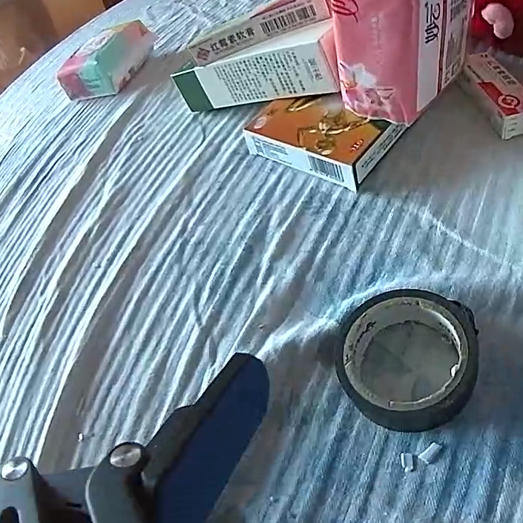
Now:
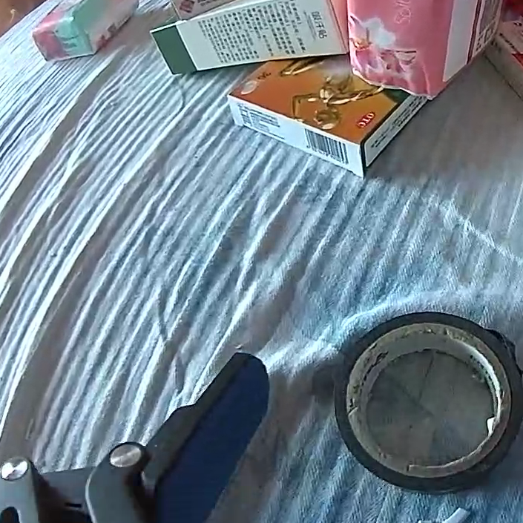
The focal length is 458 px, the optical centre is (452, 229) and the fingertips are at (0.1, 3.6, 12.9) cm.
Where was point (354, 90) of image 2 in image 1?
[346, 121]
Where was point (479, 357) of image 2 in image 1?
[445, 322]
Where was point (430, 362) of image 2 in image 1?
[410, 329]
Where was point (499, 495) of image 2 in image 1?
[465, 433]
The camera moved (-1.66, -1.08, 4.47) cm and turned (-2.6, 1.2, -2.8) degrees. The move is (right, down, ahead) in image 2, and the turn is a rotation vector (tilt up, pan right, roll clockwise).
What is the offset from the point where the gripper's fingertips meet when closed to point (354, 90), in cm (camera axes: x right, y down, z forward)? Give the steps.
Match in image 1: (346, 121)
Lens distortion: small
With the camera's turn undone = (346, 121) rotated by (2.6, -1.2, 2.8) degrees = (341, 93)
Disparity in x = 341 - 354 = -13 px
Pixels from centre = 341 - 452 = -111 px
Depth = (focal length * move right - pixels from centre * move ahead) / disparity = (458 * (-1.66) - (-111) * 4.47) / (-13) = (-760.28 - (-496.17)) / (-13) = -264.11 / (-13) = 20.3 cm
Right of the camera ≈ -4.6 cm
Down from the camera ≈ -6.5 cm
Offset = (right, down, depth) - fingertips = (-4.6, -6.5, 20.3) - (0.1, 3.6, 12.9) = (-4.7, -10.1, 7.4) cm
Between the fingers? no
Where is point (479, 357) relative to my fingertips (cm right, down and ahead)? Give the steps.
Match in image 1: (445, 322)
Lens distortion: small
With the camera's turn undone = (445, 322) rotated by (2.6, -1.2, 2.8) degrees = (432, 300)
Disparity in y = 300 - 357 = -57 px
Pixels from centre = 300 - 229 = 71 px
Depth = (focal length * move down - pixels from centre * move ahead) / disparity = (458 * (-1.08) - 71 * 4.47) / (-57) = (-494.64 - 317.37) / (-57) = -812.01 / (-57) = 14.2 cm
Right of the camera = (x - centre x) * depth / focal length = (479 - 452) * 14.2 / 458 = 0.8 cm
Down from the camera = (y - centre y) * depth / focal length = (357 - 229) * 14.2 / 458 = 4.0 cm
Offset = (right, down, depth) - fingertips = (0.8, 4.0, 14.2) - (0.1, 3.6, 12.9) = (0.7, 0.4, 1.3) cm
Between the fingers? maybe
